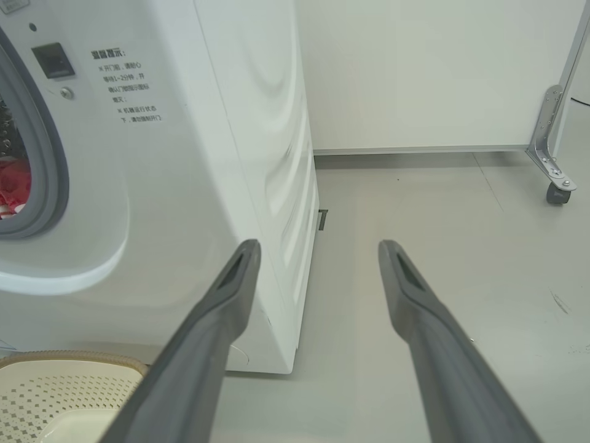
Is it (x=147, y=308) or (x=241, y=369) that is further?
(x=241, y=369)

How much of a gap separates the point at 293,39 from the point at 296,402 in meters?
0.617

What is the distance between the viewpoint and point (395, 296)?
3.64 inches

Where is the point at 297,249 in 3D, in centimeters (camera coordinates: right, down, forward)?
(0.2, 4.6, 52.7)

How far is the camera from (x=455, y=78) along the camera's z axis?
0.715 metres

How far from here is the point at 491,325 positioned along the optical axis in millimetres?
502

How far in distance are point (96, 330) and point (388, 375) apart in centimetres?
44.5

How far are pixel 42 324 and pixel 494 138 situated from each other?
1.041 meters

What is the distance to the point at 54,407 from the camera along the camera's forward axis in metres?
0.454

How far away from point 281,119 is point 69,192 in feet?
0.917

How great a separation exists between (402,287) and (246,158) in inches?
9.63

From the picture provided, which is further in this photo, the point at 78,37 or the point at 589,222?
the point at 589,222

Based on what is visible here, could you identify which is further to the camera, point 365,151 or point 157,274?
point 365,151

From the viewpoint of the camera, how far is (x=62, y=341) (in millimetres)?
472

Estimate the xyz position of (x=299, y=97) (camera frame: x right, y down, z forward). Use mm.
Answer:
(7, -238, 591)

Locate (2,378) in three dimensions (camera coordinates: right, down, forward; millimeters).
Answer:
(-414, 221, 405)

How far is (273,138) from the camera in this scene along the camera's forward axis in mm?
407

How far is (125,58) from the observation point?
7.52 inches

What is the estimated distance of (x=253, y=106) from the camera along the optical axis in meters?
0.329

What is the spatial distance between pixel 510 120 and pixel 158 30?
2.838 ft

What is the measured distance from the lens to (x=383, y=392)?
17.38 inches

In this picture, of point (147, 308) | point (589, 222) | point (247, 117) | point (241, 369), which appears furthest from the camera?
point (589, 222)

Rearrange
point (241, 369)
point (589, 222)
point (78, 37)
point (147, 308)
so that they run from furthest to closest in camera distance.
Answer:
1. point (589, 222)
2. point (241, 369)
3. point (147, 308)
4. point (78, 37)
